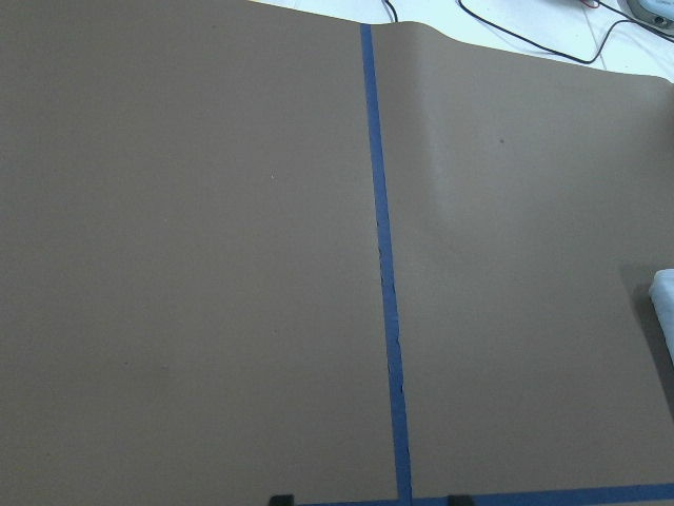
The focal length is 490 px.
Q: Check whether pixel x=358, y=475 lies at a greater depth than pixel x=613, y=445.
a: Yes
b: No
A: b
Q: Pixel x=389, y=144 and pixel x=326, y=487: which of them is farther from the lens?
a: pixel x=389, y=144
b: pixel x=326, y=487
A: a
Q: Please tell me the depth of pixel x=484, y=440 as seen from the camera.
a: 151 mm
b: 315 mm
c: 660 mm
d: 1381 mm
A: b
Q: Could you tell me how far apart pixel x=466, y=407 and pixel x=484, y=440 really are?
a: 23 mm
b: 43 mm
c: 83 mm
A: a
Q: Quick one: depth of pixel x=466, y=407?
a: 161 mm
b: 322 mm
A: b
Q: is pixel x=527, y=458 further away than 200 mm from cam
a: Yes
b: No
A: a
